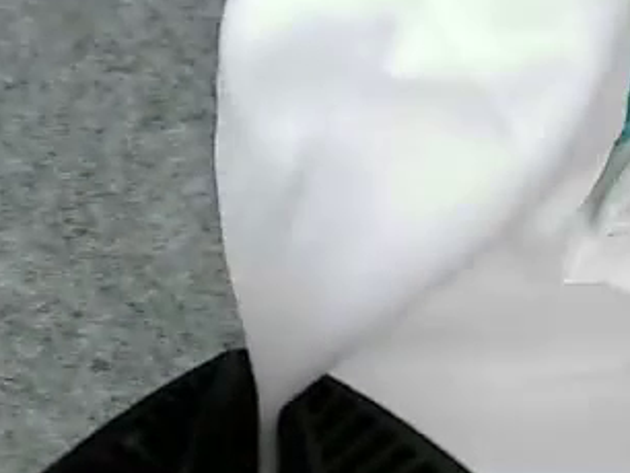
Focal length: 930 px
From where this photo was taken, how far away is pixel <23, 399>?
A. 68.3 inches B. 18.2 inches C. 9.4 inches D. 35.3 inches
C. 9.4 inches

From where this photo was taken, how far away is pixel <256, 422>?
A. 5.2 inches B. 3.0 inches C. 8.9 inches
A. 5.2 inches

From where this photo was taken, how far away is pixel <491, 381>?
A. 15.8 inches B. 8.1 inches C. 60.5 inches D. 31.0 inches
B. 8.1 inches

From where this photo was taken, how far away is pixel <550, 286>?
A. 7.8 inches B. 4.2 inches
A. 7.8 inches

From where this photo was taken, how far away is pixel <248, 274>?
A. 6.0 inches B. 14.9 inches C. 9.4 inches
A. 6.0 inches

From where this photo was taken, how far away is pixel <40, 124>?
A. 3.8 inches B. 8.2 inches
B. 8.2 inches

